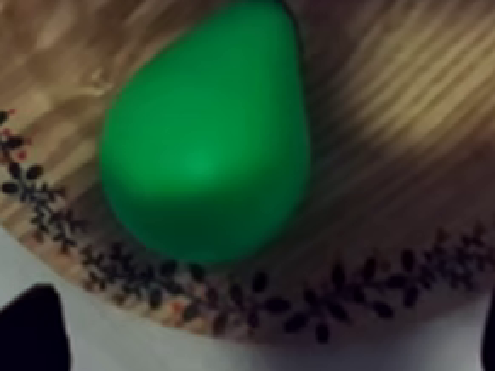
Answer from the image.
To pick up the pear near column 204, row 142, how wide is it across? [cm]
5.9 centimetres wide.
